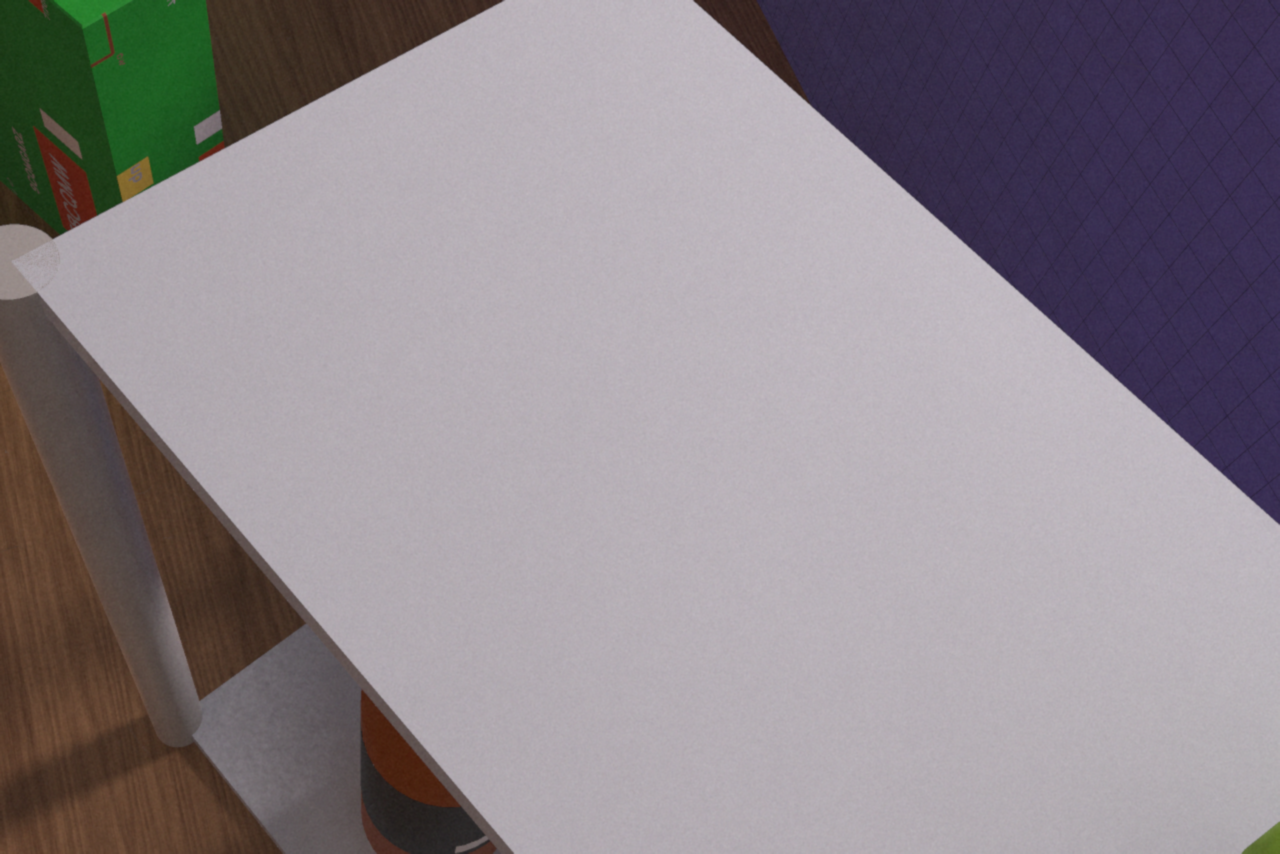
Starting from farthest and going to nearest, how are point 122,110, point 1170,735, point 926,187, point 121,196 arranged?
point 926,187 → point 121,196 → point 122,110 → point 1170,735

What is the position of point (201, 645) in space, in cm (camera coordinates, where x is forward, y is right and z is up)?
(58.9, -18.4, -9.2)

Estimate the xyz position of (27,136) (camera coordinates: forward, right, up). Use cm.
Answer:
(61.4, -26.8, 12.7)

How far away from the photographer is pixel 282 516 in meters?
0.279

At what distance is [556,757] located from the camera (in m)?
0.265

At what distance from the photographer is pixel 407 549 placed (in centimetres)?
28.0

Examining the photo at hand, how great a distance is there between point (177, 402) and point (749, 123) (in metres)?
0.155

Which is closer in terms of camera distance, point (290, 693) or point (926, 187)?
point (290, 693)

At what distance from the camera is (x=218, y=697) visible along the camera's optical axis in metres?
0.571

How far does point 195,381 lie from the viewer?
0.290m

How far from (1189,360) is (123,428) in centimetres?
45.6

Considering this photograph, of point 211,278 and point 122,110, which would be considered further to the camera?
point 122,110

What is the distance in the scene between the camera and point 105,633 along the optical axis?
585 mm

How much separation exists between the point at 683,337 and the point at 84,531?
18.7 centimetres

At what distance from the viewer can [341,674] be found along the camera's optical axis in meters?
0.585

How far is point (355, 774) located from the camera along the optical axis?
22.27 inches

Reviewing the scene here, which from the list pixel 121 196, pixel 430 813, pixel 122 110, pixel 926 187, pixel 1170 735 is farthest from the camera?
pixel 926 187

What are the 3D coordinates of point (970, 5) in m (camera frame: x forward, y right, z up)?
(0.638, 0.150, 0.191)

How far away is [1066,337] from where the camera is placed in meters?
0.335

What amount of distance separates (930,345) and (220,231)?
0.533 ft

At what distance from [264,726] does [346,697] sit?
3.4 cm

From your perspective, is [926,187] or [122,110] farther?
[926,187]

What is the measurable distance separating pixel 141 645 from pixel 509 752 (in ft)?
0.815
